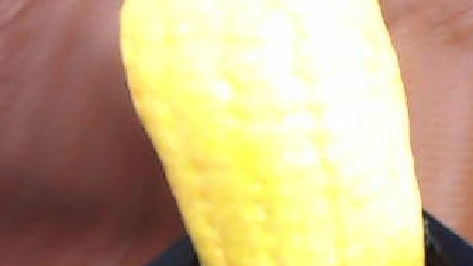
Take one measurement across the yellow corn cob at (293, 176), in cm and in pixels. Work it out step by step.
Actual size ≈ 3.6 cm
Endpoints: (176, 200), (411, 153)
Size in the image = √((411 − 176)² + (200 − 153)²) = 240 px
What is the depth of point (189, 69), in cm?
8.3
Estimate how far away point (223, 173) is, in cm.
8.6
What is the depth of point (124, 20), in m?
0.09
